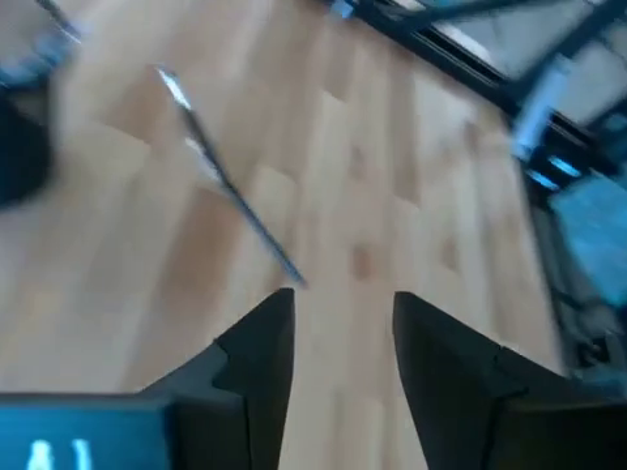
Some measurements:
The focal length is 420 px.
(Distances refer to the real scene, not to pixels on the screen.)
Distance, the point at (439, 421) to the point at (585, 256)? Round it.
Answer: about 263 cm
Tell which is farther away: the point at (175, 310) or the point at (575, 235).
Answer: the point at (575, 235)
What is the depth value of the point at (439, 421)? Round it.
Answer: about 8 cm
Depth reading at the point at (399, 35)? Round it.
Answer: about 61 cm
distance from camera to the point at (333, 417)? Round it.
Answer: about 28 cm
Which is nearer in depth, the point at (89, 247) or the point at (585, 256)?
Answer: the point at (89, 247)
